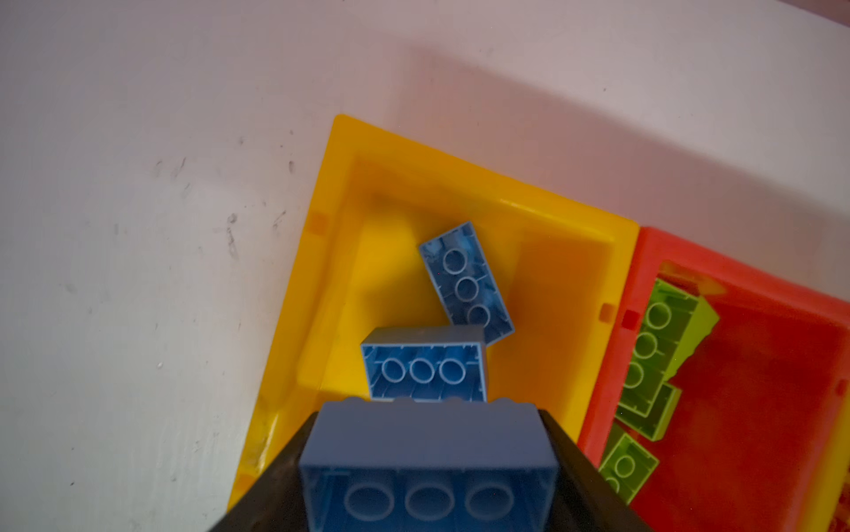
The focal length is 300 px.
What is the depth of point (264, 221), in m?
0.17
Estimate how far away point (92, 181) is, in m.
0.16
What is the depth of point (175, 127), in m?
0.16
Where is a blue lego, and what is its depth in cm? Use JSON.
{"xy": [453, 466], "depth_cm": 7.0}
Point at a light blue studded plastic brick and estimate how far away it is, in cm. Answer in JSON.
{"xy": [453, 256], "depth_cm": 16.5}
